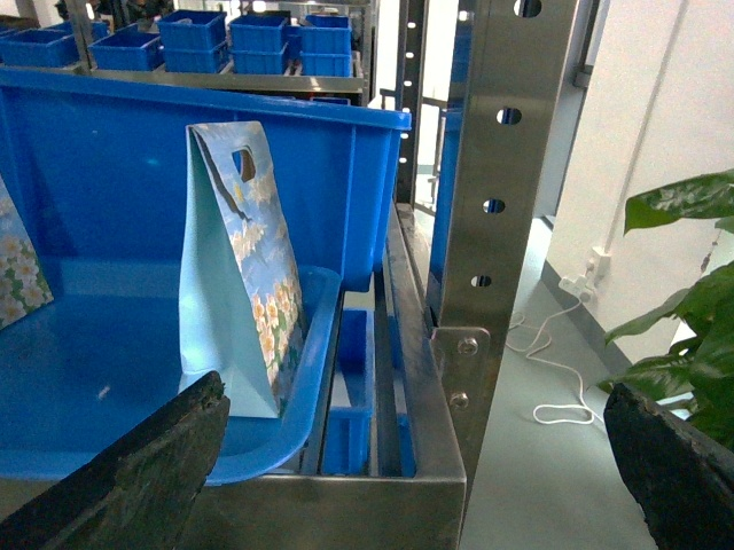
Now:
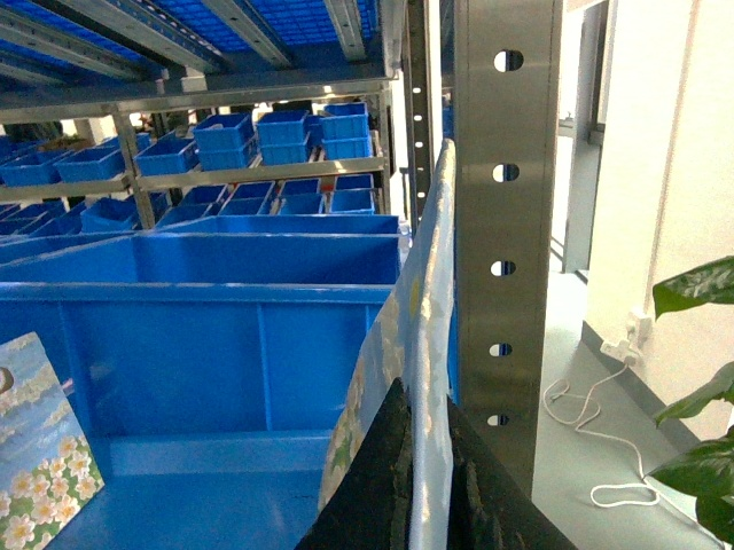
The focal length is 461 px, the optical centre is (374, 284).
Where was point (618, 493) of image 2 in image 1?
[558, 412]
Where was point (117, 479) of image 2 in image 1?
[66, 297]
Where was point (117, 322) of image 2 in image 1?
[71, 120]
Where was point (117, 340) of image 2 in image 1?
[70, 143]
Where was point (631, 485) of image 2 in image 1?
[570, 406]
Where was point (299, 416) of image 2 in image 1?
hidden
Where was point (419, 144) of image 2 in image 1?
[409, 26]
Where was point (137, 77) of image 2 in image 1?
out of view
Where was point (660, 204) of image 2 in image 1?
[636, 140]
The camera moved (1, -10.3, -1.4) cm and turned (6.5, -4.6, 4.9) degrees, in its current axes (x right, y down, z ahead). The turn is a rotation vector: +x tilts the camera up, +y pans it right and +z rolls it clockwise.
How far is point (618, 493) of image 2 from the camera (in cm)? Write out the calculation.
Match in image 1: (558, 412)
Lens distortion: small
With the camera's turn undone = (558, 412) rotated by (-6.5, 4.6, -4.9) degrees = (624, 457)
Shift in y = 457 - 493 = -36 px
Pixels from centre = 457 - 284 = 173 px
Depth = (focal length * move down - pixels from centre * move ahead) / shift = (461 * (-10.3) - 173 * (-1.4)) / (-36) = (-4748.3 - (-242.2)) / (-36) = -4506.1 / (-36) = 125.2 cm
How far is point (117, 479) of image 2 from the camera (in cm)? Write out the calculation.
Match in image 1: (66, 297)
Lens distortion: small
With the camera's turn undone = (66, 297) rotated by (-6.5, 4.6, -4.9) degrees = (118, 372)
Shift in y = 372 - 479 = -107 px
Pixels from centre = 372 - 284 = 88 px
Depth = (focal length * move down - pixels from centre * move ahead) / shift = (461 * (-10.3) - 88 * (-1.4)) / (-107) = (-4748.3 - (-123.2)) / (-107) = -4625.1 / (-107) = 43.2 cm
